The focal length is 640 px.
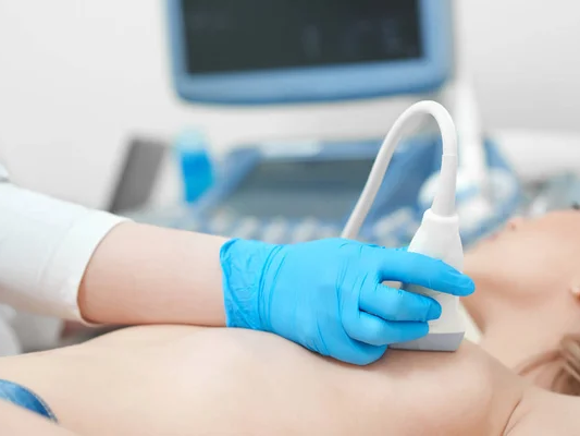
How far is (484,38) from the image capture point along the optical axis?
149cm

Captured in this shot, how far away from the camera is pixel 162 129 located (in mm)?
1833

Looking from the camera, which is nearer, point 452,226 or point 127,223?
point 452,226

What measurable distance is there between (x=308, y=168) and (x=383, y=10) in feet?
1.21

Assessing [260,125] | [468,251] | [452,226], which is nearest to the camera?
[452,226]

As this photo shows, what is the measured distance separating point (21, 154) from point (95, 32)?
1.46 ft

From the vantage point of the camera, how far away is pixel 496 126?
5.08ft

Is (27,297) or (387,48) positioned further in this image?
(387,48)

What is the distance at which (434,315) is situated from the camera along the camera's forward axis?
59 centimetres

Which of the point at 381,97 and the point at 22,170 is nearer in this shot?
the point at 381,97

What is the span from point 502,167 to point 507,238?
395 millimetres

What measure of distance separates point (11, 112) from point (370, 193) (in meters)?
1.56

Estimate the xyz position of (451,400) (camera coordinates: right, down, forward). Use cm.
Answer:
(16, 18, 63)

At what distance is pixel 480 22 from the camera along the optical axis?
4.86 feet

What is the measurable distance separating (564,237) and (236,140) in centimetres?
110

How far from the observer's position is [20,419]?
48 cm

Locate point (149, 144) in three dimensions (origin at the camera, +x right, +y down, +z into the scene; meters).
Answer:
(-0.35, -0.18, 1.57)

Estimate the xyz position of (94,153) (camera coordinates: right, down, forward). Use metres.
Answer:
(-0.58, -0.19, 1.90)

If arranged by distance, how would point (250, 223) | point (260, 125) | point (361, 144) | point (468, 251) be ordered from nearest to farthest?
1. point (468, 251)
2. point (250, 223)
3. point (361, 144)
4. point (260, 125)

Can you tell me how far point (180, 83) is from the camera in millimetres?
1382

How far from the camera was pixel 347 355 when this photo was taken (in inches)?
24.3

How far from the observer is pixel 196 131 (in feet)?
4.83

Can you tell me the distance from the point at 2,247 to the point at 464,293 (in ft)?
1.63
